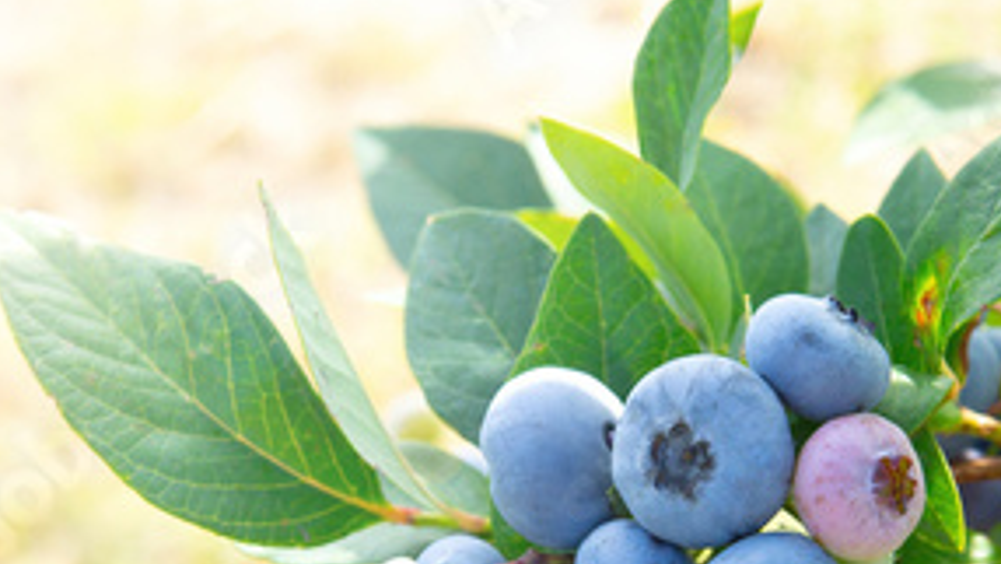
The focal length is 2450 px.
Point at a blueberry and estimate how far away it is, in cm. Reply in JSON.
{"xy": [701, 453], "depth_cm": 20.1}
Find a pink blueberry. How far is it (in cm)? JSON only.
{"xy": [859, 488], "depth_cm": 20.3}
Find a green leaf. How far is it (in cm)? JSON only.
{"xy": [180, 387], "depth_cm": 22.9}
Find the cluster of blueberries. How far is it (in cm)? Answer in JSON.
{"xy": [659, 555], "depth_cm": 20.8}
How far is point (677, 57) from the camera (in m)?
0.227
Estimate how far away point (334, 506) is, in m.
0.238
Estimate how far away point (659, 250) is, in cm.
22.2
